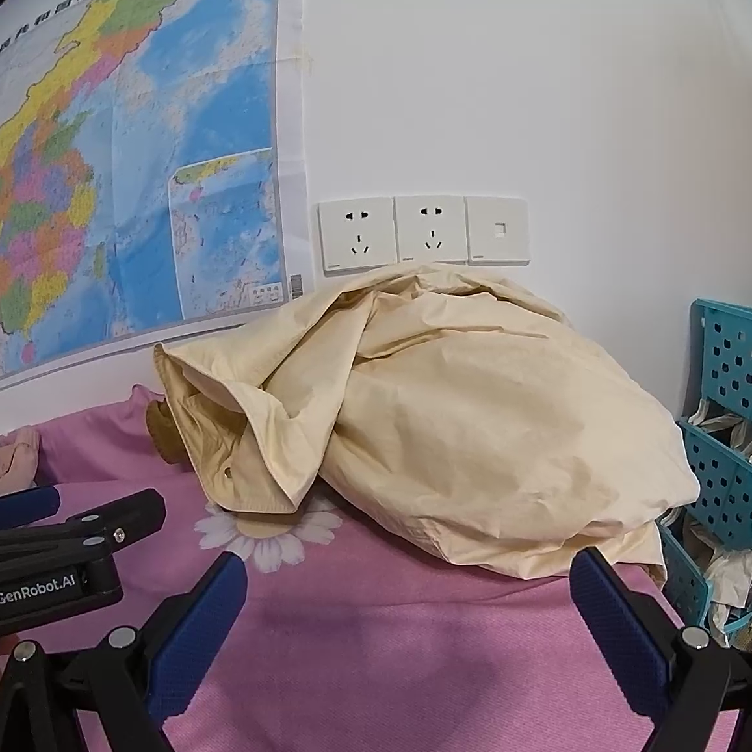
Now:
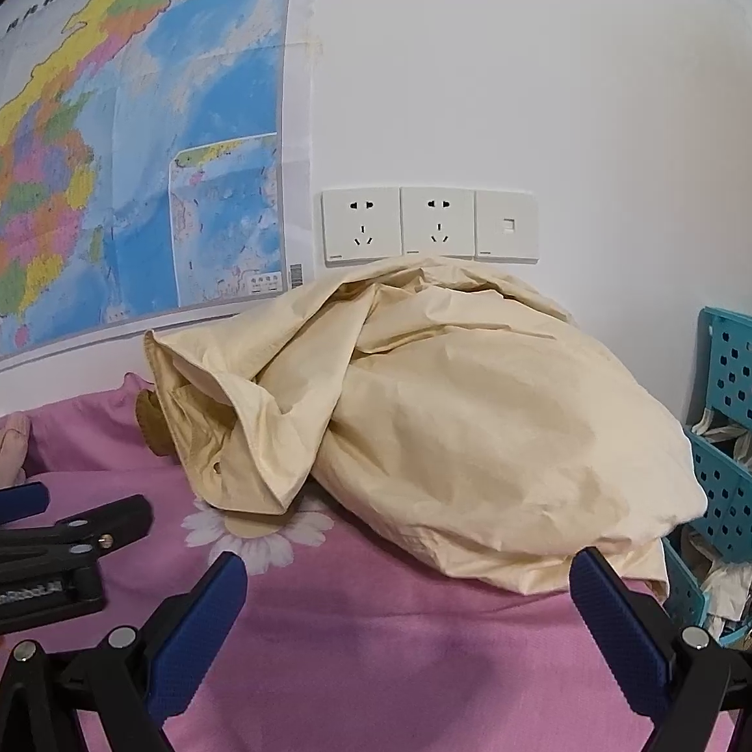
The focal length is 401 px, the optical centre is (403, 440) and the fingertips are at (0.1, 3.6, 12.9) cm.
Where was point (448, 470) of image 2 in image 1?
[448, 467]
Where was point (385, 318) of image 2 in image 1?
[384, 324]
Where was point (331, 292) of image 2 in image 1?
[331, 301]
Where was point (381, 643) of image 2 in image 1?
[388, 632]
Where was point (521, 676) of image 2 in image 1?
[523, 660]
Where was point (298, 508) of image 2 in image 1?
[307, 508]
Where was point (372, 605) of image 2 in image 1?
[379, 596]
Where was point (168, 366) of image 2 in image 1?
[177, 377]
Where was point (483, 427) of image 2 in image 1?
[479, 425]
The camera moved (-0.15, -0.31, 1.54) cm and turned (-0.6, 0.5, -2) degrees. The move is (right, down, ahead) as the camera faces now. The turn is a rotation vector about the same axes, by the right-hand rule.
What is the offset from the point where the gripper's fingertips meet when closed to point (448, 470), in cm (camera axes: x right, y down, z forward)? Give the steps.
In image 1: (448, 467)
Lens distortion: small
Corrected for the turn = (448, 467) rotated by (0.6, -0.5, 2) degrees = (444, 464)
Shift in y = 464 − 470 = -6 px, too small to triangulate
Depth ≈ 22.3 cm
Right of the camera = (x − centre x) × depth ÷ focal length = (448 − 403) × 22.3 ÷ 401 = 2.5 cm
Down from the camera = (y − centre y) × depth ÷ focal length = (470 − 440) × 22.3 ÷ 401 = 1.7 cm
From the fingertips = (right, down, depth) − fingertips = (2.5, 1.7, 22.3) − (0.1, 3.6, 12.9) = (2.4, -1.9, 9.4) cm
Between the fingers? no
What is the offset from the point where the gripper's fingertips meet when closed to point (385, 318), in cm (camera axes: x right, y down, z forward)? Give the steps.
In image 1: (384, 324)
Lens distortion: small
Corrected for the turn = (384, 324) rotated by (0.6, -0.5, 2) degrees = (385, 319)
Shift in y = 319 − 318 = 1 px, too small to triangulate
Depth ≈ 29.9 cm
Right of the camera ≈ -1.4 cm
Down from the camera ≈ -9.4 cm
From the fingertips = (right, down, depth) − fingertips = (-1.4, -9.4, 29.9) − (0.1, 3.6, 12.9) = (-1.5, -13.0, 17.0) cm
Between the fingers? no
